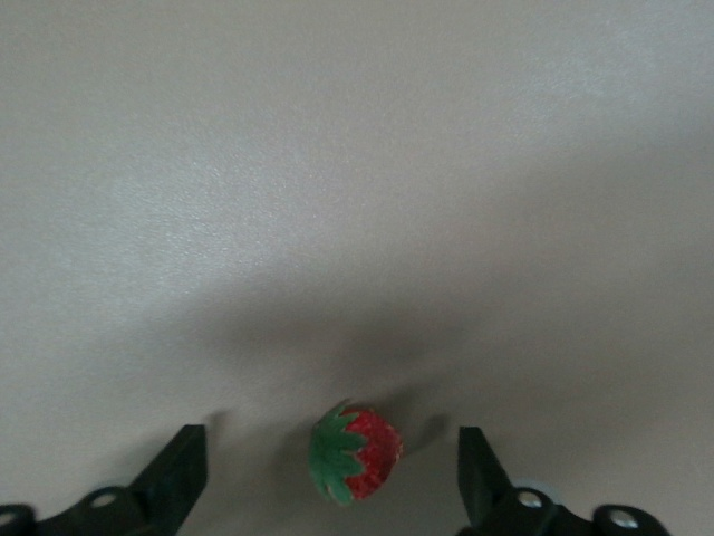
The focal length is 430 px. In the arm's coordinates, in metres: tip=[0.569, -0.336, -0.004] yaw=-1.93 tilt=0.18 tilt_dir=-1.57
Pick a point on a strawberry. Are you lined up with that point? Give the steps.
Strawberry: at (355, 447)
Going straight down, the gripper lands at: (333, 436)
Offset right in the picture ≈ 0.006 m
Offset up in the picture ≈ 0.003 m
Picture right, in the arm's axes = (cos(yaw), sin(yaw)) = (cos(-1.93), sin(-1.93)) = (-0.352, -0.936)
Picture up, in the arm's axes = (-sin(yaw), cos(yaw)) = (0.936, -0.352)
Move = offset right × picture right + offset up × picture up = 0.006 × (-0.352, -0.936) + 0.003 × (0.936, -0.352) = (0.001, -0.007) m
Target = tip + move = (0.569, -0.336) + (0.001, -0.007) = (0.570, -0.343) m
Length of the move = √(0.001² + (-0.007)²) = 0.007 m
Lined up (within 0.02 m)? 0.007 < 0.02, so yes
